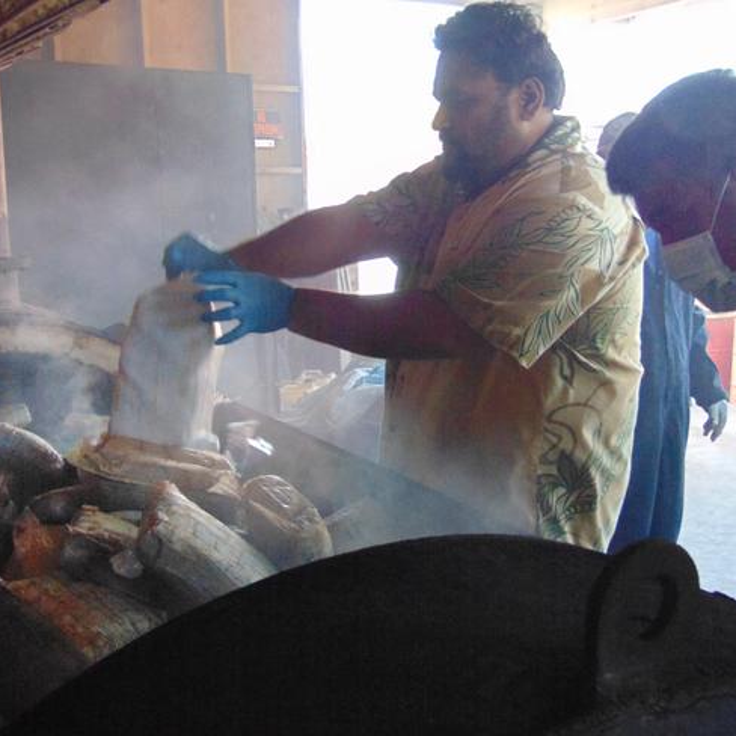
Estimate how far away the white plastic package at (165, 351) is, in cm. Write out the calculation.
Opposite edges: (184, 276), (160, 444)
True size ≈ 31.0 cm
Apparent size = √((184 − 160)² + (444 − 276)²) = 170 px
Focal length ≈ 880 px
Depth = focal length × true size ÷ apparent size = 880 × 31.0 ÷ 170 = 160.5 cm
